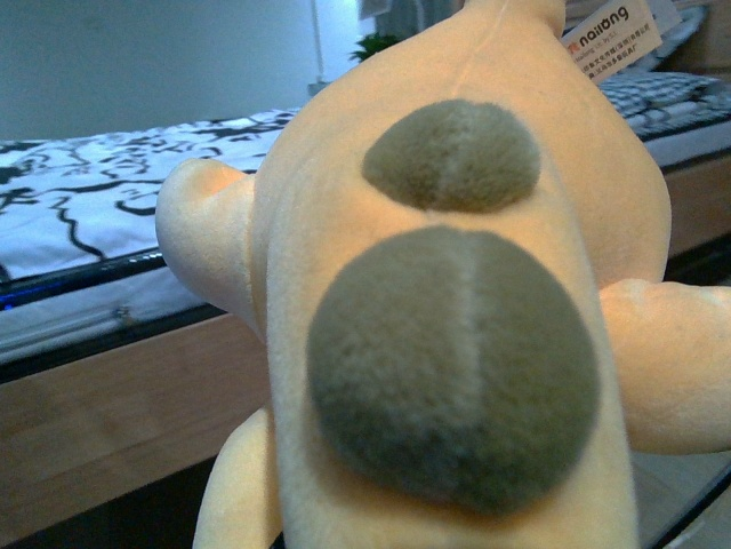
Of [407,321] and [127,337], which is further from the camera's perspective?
[127,337]

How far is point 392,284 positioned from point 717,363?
0.07m

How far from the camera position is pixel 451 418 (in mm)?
73

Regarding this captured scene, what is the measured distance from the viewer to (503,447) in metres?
0.07

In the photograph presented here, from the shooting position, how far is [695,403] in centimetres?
9.1

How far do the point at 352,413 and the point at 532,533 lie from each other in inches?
1.52

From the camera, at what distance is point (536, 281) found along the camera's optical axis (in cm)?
8.6

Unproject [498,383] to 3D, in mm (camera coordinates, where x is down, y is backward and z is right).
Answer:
(17, -75, 22)

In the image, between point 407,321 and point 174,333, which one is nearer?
point 407,321

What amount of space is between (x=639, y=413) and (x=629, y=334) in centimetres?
1.7

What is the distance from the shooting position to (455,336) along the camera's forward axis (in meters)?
0.08

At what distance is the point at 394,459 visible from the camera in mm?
76

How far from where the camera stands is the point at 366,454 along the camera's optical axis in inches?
3.08

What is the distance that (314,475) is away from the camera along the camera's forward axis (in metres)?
0.09

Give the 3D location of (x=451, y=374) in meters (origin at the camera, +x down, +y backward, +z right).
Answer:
(0.015, -0.074, 0.014)

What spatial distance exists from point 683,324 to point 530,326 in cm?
4.1

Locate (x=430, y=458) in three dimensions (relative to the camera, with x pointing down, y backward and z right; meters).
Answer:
(0.029, -0.074, 0.011)

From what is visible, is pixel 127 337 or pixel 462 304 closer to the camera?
pixel 462 304

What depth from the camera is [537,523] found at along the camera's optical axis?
80mm

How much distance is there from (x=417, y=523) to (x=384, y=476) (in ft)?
0.04

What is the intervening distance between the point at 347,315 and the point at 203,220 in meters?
0.07
